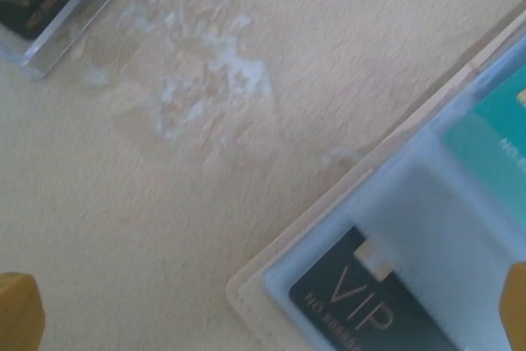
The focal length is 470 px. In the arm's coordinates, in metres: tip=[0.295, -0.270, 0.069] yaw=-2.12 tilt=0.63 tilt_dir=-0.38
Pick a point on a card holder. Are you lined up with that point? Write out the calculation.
Card holder: at (432, 228)
Spot straight below the gripper: (286, 255)
Offset right in the image ≈ 0.044 m
Offset up in the image ≈ 0.009 m
Image right, in the arm's axes = (cos(yaw), sin(yaw)) = (cos(-2.12), sin(-2.12)) = (-0.522, -0.853)
Image up, in the arm's axes = (-sin(yaw), cos(yaw)) = (0.853, -0.522)
Move = offset right * image right + offset up * image up = 0.044 * (-0.522, -0.853) + 0.009 * (0.853, -0.522) = (-0.015, -0.042) m
Target = tip + move = (0.295, -0.270) + (-0.015, -0.042) = (0.280, -0.312) m
Distance to move = sqrt((-0.015)^2 + (-0.042)^2) = 0.045 m
Lined up (within 0.02 m)? 0.045 >= 0.02, so no
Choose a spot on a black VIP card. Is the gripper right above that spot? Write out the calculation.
Black VIP card: at (356, 302)
Spot straight below the gripper: (286, 255)
Offset right in the image ≈ 0.021 m
Offset up in the image ≈ -0.013 m
Image right, in the arm's axes = (cos(yaw), sin(yaw)) = (cos(-2.12), sin(-2.12)) = (-0.522, -0.853)
Image up, in the arm's axes = (-sin(yaw), cos(yaw)) = (0.853, -0.522)
Move = offset right * image right + offset up * image up = 0.021 * (-0.522, -0.853) + (-0.013) * (0.853, -0.522) = (-0.022, -0.011) m
Target = tip + move = (0.295, -0.270) + (-0.022, -0.011) = (0.273, -0.281) m
Distance to move = sqrt((-0.022)^2 + (-0.011)^2) = 0.025 m
Lined up (within 0.02 m)? 0.025 >= 0.02, so no
